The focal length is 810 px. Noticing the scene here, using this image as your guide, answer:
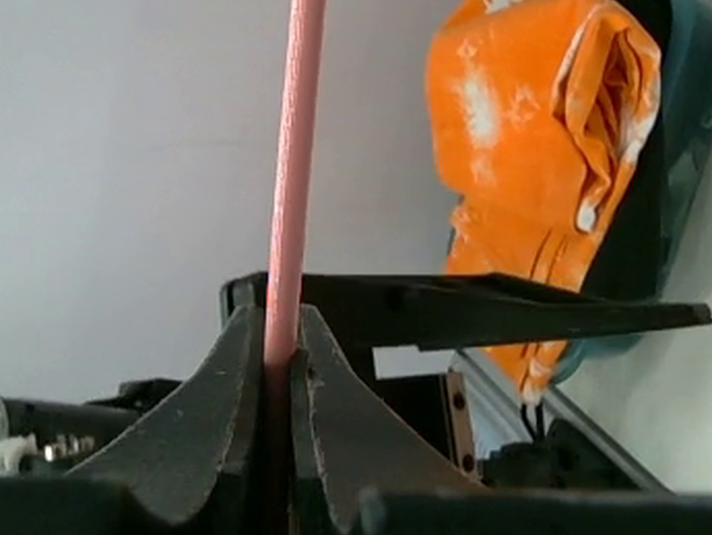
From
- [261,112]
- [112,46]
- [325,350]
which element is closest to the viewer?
[325,350]

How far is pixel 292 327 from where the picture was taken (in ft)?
0.398

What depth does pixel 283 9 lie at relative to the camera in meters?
0.763

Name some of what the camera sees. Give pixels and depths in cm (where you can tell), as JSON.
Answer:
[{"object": "dark teal bin", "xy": [682, 116], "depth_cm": 61.9}, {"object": "pink wire", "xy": [296, 75]}]

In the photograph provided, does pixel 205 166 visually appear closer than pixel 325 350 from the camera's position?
No

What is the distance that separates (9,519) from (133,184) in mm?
794

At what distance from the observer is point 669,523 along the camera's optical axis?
34 mm

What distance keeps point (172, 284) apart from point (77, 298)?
3.87 inches

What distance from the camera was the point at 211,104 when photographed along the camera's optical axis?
78.2cm

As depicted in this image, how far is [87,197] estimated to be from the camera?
78.5 cm

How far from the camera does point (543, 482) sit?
2.161ft

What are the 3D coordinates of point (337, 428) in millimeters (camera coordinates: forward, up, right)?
(89, -17, -2)

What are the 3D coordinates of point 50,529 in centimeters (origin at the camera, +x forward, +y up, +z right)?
(3.2, -1.0, -1.2)

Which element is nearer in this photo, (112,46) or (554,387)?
(112,46)

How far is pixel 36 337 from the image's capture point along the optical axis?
0.825 meters

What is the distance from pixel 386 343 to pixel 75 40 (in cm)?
61.3

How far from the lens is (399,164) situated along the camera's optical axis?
860 millimetres

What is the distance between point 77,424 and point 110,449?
19.8 cm
